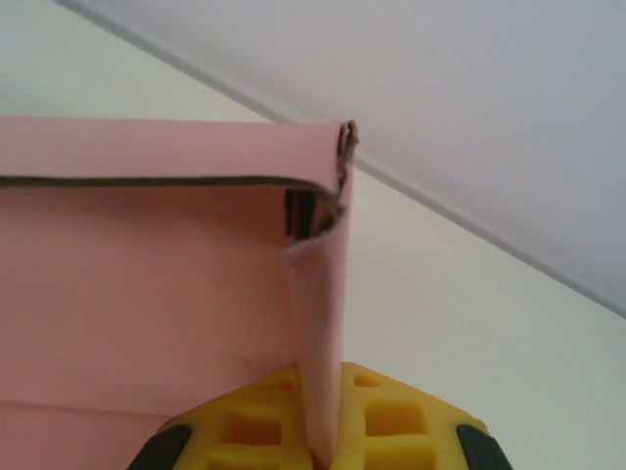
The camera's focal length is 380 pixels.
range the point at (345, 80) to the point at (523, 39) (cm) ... 18
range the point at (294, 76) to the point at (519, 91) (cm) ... 24
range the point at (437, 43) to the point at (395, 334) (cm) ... 29
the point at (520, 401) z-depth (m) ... 0.36
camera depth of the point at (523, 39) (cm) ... 35
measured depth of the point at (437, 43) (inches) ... 15
